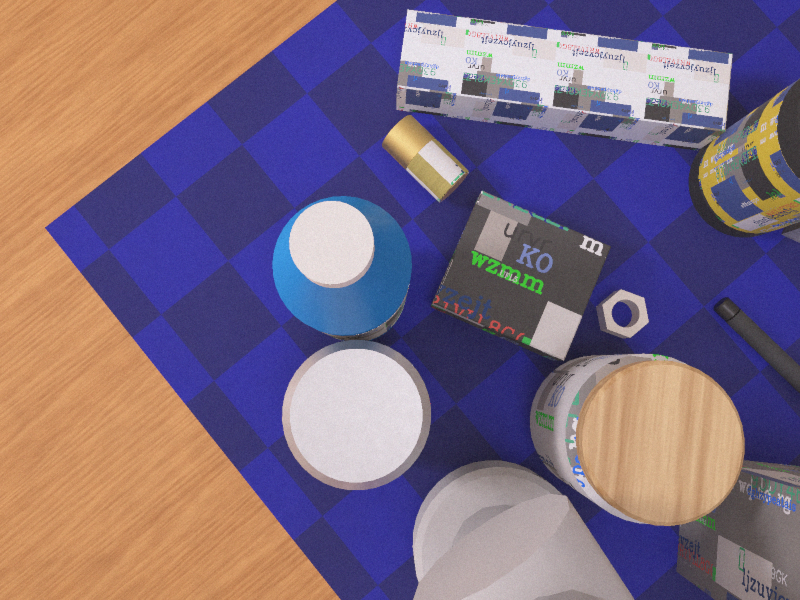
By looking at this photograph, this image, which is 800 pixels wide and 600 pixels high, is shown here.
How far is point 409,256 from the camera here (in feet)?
0.997

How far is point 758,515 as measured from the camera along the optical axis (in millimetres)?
337

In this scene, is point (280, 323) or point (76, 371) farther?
point (76, 371)

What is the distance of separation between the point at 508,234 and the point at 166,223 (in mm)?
210

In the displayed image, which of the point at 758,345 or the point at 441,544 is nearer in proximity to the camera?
the point at 441,544

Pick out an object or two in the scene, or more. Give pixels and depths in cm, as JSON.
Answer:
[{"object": "bottle", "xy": [340, 261], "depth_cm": 24.9}, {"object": "battery", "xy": [424, 158], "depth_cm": 41.6}]

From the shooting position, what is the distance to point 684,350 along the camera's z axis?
1.421 feet

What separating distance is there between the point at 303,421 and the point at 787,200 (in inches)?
10.58

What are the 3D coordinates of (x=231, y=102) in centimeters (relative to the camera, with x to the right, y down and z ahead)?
(-10.7, -12.5, 44.3)

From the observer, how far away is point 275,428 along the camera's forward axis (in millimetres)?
426

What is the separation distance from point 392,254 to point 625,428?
0.134 metres

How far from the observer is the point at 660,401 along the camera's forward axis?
0.319m

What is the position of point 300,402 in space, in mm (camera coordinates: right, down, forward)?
(-43, 45, 306)

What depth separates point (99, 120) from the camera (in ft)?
3.904

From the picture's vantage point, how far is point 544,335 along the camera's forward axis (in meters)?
0.404

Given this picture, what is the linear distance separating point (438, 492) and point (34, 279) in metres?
1.003

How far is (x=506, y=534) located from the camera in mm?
282

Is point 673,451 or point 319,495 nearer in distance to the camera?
point 673,451
